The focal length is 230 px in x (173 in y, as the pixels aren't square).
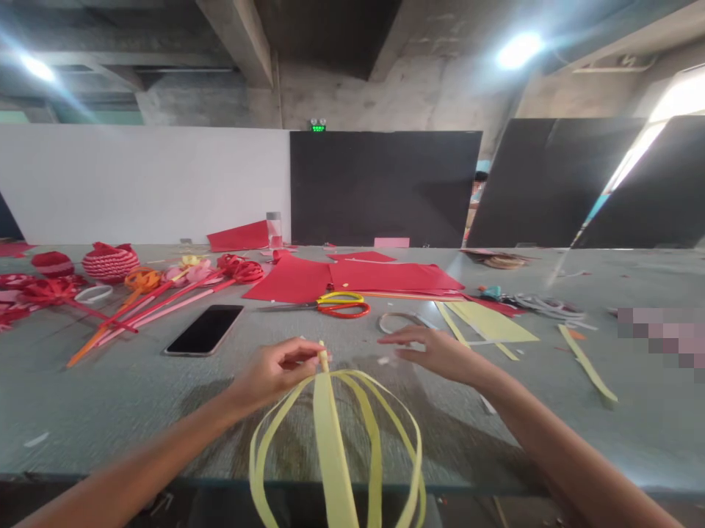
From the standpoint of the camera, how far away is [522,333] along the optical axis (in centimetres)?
46.8

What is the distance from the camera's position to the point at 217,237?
976 millimetres

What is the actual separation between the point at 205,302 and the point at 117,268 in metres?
0.31

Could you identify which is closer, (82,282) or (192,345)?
(192,345)

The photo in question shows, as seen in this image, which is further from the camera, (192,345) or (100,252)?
(100,252)

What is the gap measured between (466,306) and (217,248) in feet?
3.10

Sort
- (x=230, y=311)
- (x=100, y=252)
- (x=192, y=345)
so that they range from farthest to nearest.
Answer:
(x=100, y=252)
(x=230, y=311)
(x=192, y=345)

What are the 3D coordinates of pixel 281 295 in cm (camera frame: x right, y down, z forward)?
(-17.1, 10.1, 53.9)

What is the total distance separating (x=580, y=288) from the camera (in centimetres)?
68.3

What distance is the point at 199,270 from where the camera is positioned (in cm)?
55.1

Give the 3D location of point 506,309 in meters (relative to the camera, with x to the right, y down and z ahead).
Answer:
(0.327, 0.130, 0.556)

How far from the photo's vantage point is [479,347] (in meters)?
0.42

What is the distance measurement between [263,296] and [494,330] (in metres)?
0.48

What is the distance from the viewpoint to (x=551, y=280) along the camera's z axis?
2.395 feet

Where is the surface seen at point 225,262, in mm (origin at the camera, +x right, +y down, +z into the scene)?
(-354, -7, 612)

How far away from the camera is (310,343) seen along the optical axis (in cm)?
27.5

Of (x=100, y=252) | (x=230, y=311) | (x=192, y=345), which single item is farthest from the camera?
(x=100, y=252)

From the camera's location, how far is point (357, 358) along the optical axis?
364 millimetres

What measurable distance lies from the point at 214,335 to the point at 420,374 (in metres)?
0.34

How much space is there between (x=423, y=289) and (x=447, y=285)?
70 millimetres

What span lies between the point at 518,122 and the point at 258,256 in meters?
1.06

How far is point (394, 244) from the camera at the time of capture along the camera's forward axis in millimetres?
1085
